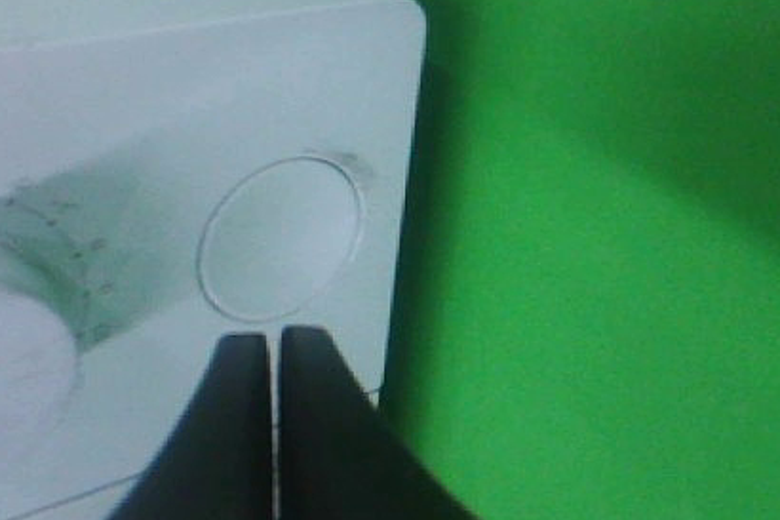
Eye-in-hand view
Prompt: More than 15 mm wide: is that true of the round button @ <282, 235>?
Response: Yep.

